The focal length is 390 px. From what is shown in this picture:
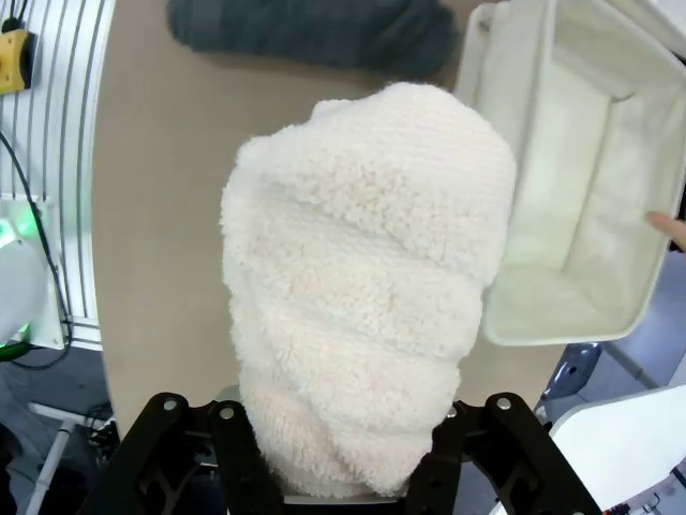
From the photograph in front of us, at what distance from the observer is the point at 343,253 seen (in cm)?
7.7

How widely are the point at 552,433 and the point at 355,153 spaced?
2.386 feet

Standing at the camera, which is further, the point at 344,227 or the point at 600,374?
the point at 600,374

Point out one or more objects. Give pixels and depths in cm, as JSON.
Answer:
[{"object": "pink towel", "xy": [364, 279], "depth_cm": 7.8}]

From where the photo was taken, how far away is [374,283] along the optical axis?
0.254 feet

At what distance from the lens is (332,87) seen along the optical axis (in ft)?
1.00

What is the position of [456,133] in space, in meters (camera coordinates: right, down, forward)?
(0.023, -0.027, 0.075)

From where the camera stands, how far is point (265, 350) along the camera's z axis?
8.6 centimetres

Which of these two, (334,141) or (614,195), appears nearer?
(334,141)

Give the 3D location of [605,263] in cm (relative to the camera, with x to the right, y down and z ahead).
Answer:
(29.4, -0.2, 37.1)

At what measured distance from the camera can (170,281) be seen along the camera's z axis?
344 mm

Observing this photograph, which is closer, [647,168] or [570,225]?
[647,168]

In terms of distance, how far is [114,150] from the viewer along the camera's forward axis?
11.34 inches

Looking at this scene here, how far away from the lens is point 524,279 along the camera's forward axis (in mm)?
383

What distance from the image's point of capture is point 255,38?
0.23 meters

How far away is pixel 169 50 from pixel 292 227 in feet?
0.94

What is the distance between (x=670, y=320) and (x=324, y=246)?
2.19m

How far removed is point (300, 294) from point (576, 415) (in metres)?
0.72
